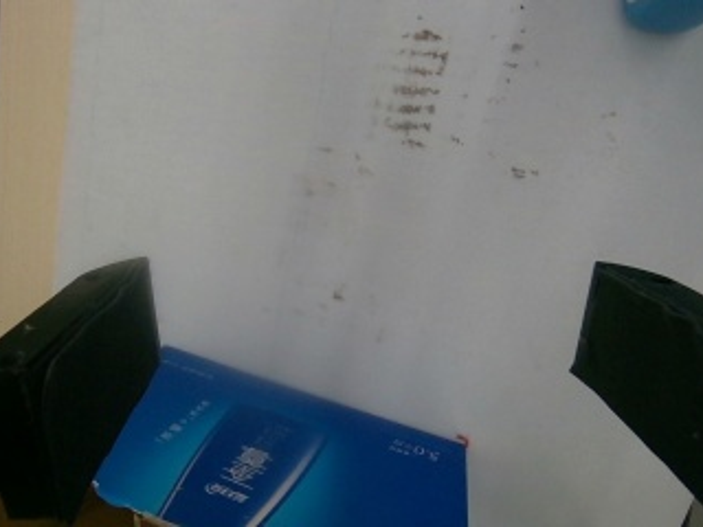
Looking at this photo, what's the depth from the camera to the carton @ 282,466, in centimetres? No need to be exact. That's 27 centimetres.
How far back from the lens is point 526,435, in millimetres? Roughly 334 millimetres from the viewpoint.
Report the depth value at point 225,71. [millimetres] Somewhere near 332 millimetres.
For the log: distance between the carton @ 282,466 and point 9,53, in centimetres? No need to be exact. roughly 40 centimetres
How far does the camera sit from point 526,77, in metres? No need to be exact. It's 0.30 metres away.
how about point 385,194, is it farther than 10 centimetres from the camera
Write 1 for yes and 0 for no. 1
